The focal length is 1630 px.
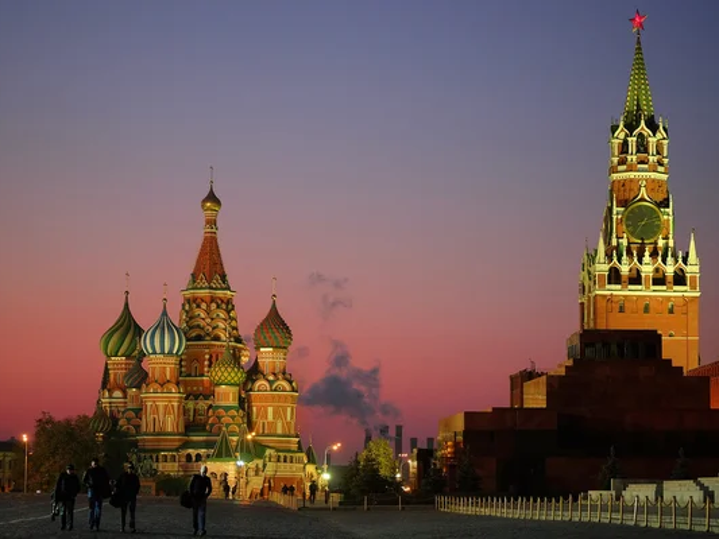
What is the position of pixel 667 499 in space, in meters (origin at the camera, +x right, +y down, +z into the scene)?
(8.30, 6.21, 44.08)

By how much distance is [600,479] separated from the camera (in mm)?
77539

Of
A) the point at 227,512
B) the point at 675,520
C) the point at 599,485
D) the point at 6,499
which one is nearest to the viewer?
the point at 675,520

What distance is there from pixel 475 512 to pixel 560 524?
61.6 feet

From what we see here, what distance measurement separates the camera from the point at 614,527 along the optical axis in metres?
37.8

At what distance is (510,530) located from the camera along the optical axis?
3974 cm

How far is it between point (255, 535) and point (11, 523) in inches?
231

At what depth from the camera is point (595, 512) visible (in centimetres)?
4355

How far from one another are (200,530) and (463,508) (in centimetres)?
2721

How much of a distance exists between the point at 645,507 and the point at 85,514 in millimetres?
15923

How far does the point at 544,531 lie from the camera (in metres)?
37.8

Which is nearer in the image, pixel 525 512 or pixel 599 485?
pixel 525 512

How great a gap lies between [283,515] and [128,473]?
20643mm

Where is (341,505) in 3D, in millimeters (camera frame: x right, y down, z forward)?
(-830, 11206, 77314)

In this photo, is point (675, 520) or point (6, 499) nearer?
point (675, 520)

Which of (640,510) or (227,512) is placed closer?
(640,510)

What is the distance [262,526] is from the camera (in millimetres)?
42974

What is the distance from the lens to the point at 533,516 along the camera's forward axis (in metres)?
48.0

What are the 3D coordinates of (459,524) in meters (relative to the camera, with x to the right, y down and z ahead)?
(2.82, 7.22, 46.15)

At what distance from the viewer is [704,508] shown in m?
38.7

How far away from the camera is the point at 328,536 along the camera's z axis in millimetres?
38408

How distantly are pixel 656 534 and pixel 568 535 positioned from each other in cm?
219

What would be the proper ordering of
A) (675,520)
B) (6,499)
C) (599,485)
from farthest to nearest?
(599,485) → (6,499) → (675,520)
